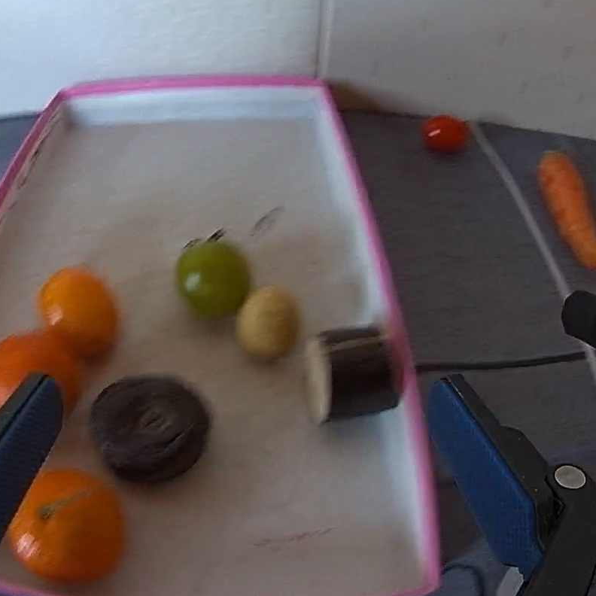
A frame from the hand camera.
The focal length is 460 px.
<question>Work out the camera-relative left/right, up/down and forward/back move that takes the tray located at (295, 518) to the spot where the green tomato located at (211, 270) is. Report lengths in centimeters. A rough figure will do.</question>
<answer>left 3, up 9, forward 5</answer>
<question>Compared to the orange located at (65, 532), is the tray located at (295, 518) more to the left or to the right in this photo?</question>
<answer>right</answer>
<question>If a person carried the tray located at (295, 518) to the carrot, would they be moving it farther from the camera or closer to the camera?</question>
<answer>farther</answer>
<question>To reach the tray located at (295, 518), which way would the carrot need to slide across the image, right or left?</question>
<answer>left</answer>
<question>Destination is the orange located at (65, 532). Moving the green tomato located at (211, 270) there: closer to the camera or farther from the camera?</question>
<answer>closer</answer>
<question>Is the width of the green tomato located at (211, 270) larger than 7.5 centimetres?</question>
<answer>no</answer>
